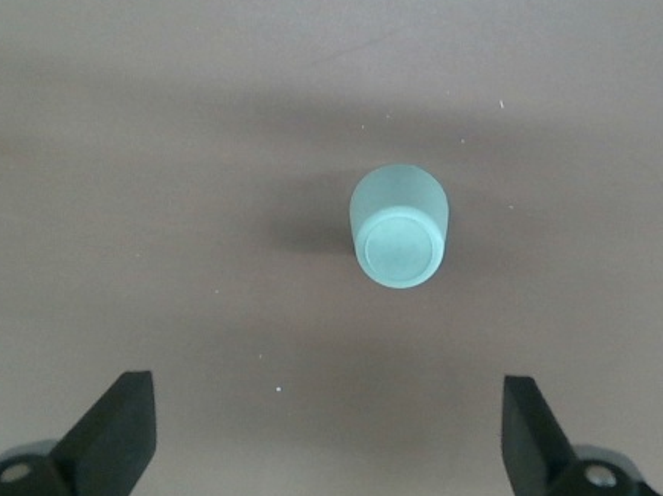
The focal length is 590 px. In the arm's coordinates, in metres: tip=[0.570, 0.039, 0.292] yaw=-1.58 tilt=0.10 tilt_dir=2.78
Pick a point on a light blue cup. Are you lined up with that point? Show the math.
Light blue cup: at (397, 206)
Where the gripper would land: (369, 171)
Gap right in the image ≈ 0.020 m
Gap up in the image ≈ -0.008 m
Image right, in the arm's axes = (cos(yaw), sin(yaw)) = (cos(-1.58), sin(-1.58)) = (-0.009, -1.000)
Image up, in the arm's axes = (-sin(yaw), cos(yaw)) = (1.000, -0.009)
Move = gap right × image right + gap up × image up = 0.020 × (-0.009, -1.000) + (-0.008) × (1.000, -0.009) = (-0.008, -0.020) m
New position = tip + move = (0.570, 0.039) + (-0.008, -0.020) = (0.562, 0.019) m
Distance to move = √((-0.008)² + (-0.020)²) = 0.022 m
Lined up (within 0.02 m)? 0.022 ≥ 0.02, so no
